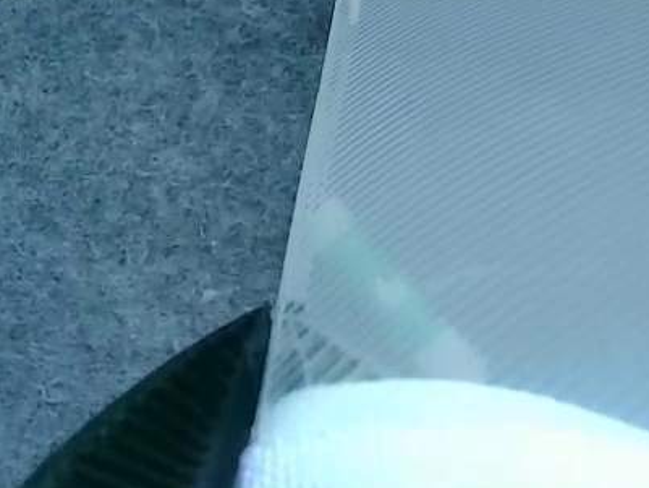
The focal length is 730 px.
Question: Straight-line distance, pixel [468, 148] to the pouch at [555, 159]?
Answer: 2.4 cm.

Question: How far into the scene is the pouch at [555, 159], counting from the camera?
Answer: 21.0 cm.

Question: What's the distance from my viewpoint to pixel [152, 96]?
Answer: 24.3 cm.

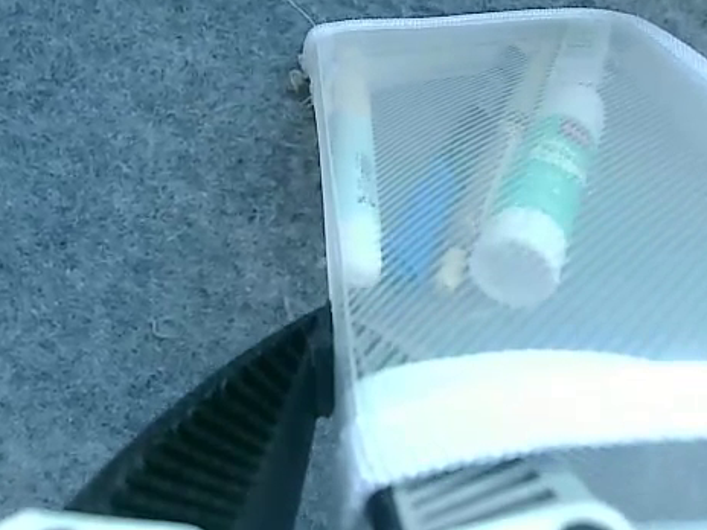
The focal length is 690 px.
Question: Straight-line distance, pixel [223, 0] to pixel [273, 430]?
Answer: 20.1 cm.

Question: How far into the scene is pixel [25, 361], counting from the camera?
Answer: 27.9 cm.

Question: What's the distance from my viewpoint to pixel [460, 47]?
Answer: 24.2 cm.

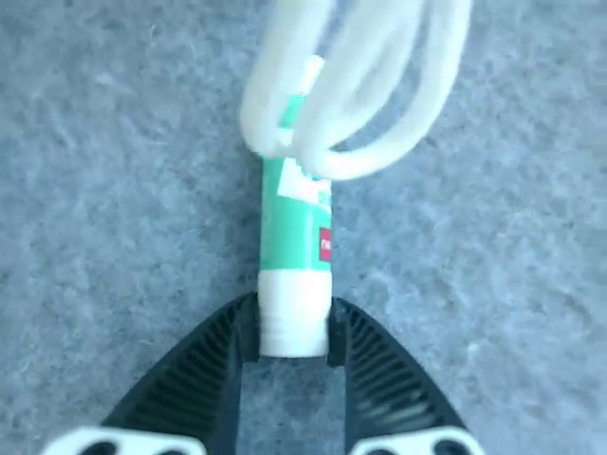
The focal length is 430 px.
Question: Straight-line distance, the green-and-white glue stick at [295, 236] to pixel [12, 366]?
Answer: 9.1 cm.

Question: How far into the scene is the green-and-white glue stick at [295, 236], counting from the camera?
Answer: 11.0 cm.

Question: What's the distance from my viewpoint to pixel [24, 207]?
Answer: 13.1 cm.

